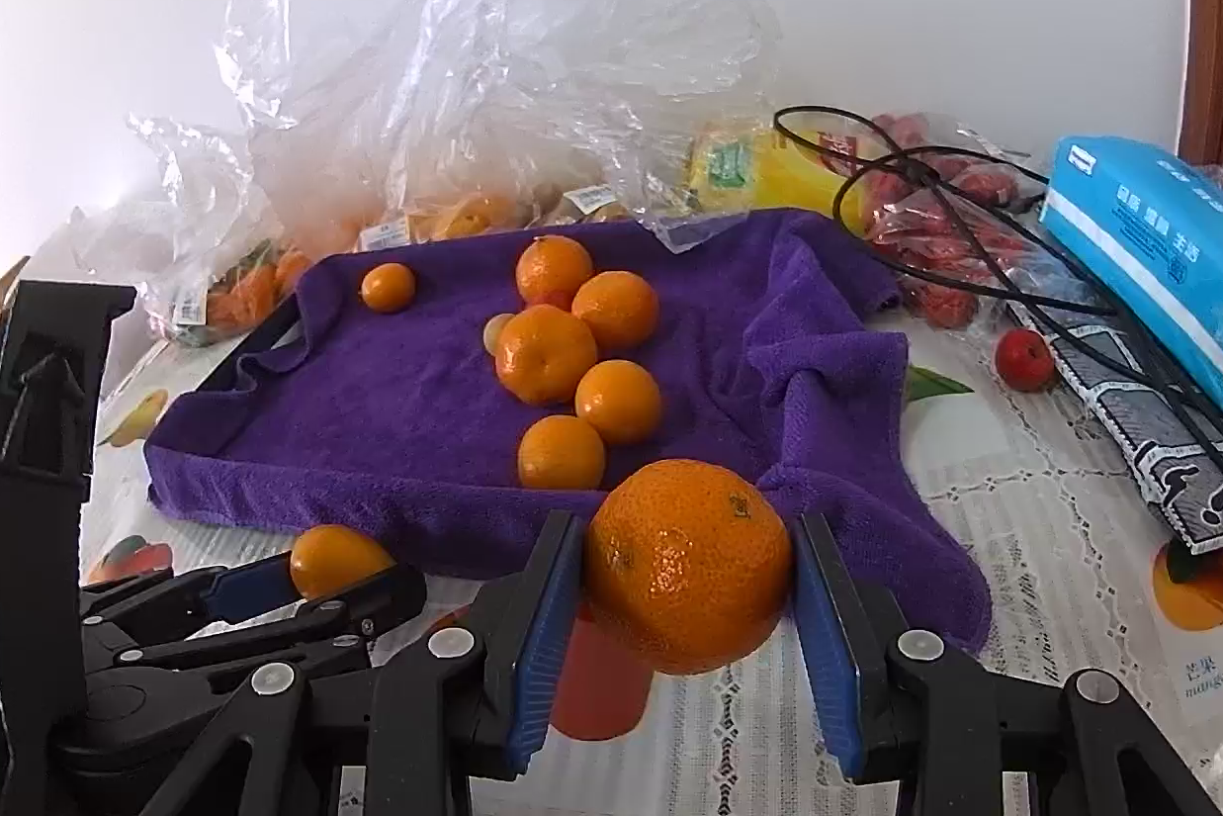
Question: If the arm drove the camera straight at either of the blue tissue pack or the round mandarin at 690,567 at the same speed, which would leave more time to stop before impact?
Answer: the blue tissue pack

Question: A time-of-flight sensor at the camera times light round trips. Which gives the longer round trip: the loose red fruit at 1026,359 or the round mandarin at 690,567?
Answer: the loose red fruit

Question: With x increasing toward the image's left edge, which of the round mandarin at 690,567 or the loose red fruit at 1026,359 has the smaller x?
Answer: the loose red fruit

Question: Cropping slivers off the image's upper edge, which object is lost sooner, the round mandarin at 690,567 or the blue tissue pack?
Answer: the blue tissue pack

Question: The loose red fruit at 1026,359 would linger in the frame longest under a pan in which direction, left or right?
Answer: right

Question: If the image were displayed upside down on a monitor, which of the blue tissue pack or the round mandarin at 690,567 would a viewer see further up the screen?
Answer: the round mandarin

